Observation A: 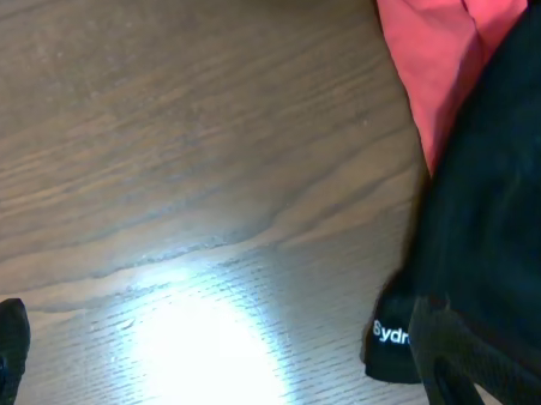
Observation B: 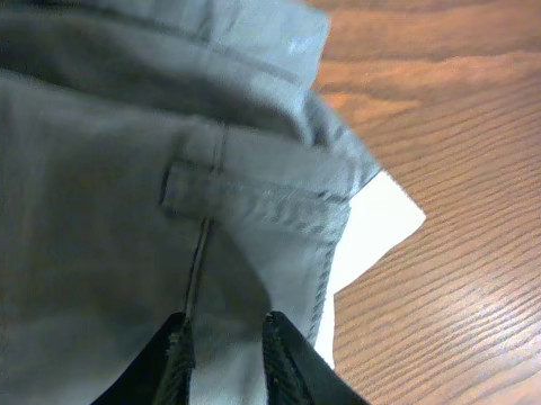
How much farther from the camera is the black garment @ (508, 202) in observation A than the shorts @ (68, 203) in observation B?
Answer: 4.9 inches
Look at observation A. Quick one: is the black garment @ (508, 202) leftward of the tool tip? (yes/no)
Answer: no
